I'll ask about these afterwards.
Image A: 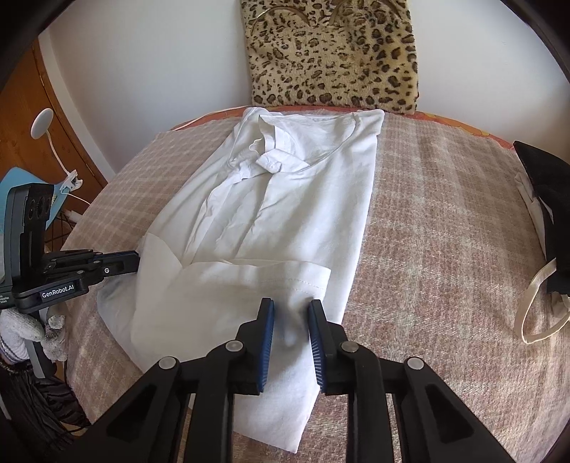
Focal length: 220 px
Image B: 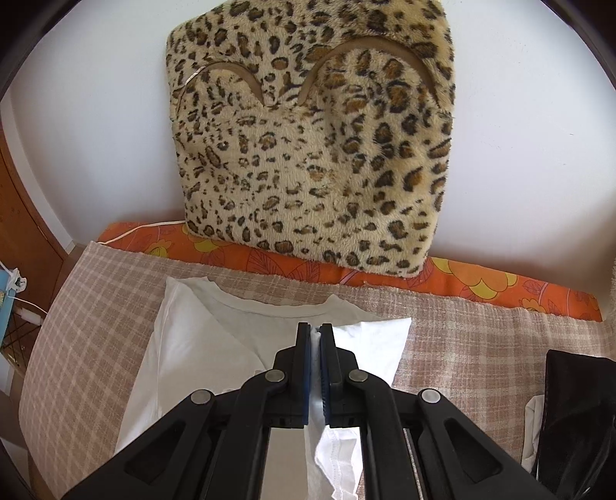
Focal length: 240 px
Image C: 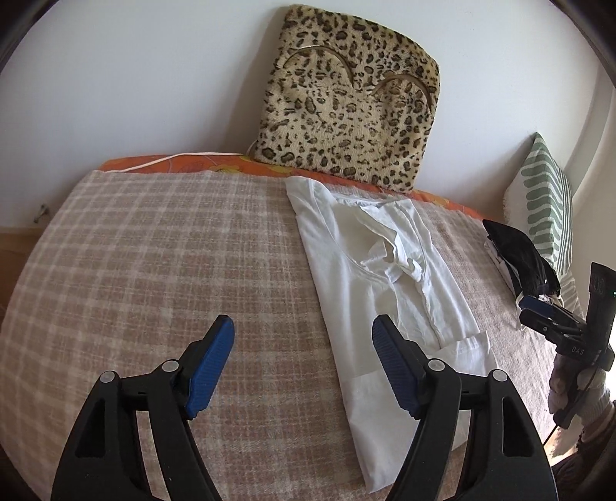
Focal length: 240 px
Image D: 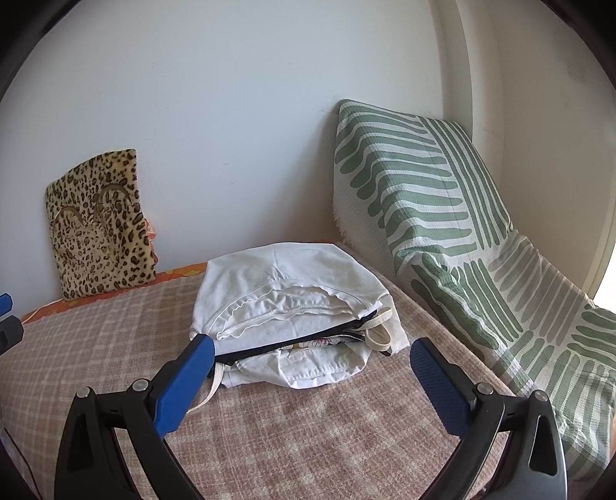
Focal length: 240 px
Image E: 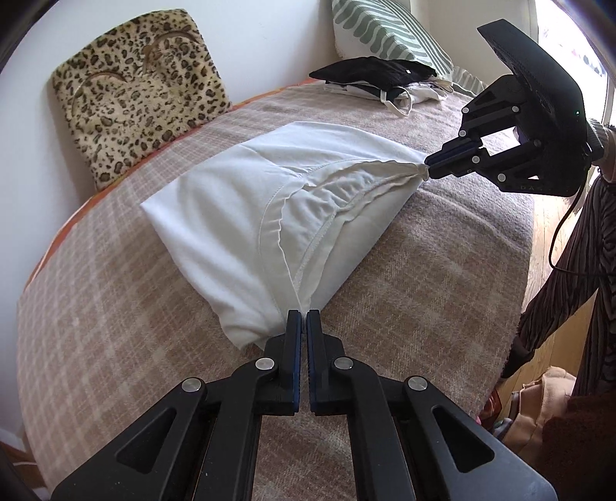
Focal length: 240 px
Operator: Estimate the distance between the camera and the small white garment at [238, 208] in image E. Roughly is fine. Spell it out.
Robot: Seventeen centimetres
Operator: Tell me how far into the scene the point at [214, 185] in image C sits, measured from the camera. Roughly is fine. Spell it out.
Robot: Thirty-four centimetres
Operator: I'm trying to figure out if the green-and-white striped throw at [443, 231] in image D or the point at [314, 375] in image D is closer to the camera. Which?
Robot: The point at [314, 375] in image D
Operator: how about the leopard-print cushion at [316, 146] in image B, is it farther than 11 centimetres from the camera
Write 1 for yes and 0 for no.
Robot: 1
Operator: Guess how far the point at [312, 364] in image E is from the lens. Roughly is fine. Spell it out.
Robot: Eight centimetres
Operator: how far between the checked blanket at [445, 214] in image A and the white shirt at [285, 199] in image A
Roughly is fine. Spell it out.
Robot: Fifteen centimetres
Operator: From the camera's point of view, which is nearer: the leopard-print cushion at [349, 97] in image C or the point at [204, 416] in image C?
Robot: The point at [204, 416] in image C
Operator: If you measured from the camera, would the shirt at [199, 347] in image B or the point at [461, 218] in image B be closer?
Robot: The shirt at [199, 347] in image B
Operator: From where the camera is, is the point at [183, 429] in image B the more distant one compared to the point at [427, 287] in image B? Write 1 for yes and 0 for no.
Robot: 0
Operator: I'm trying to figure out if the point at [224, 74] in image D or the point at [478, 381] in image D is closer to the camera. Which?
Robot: The point at [478, 381] in image D
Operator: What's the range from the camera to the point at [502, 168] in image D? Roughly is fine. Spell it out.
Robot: Seventy-eight centimetres
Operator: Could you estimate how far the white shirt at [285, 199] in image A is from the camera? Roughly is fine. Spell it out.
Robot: Twenty centimetres
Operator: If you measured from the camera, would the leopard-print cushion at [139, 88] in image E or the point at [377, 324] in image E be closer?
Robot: The point at [377, 324] in image E
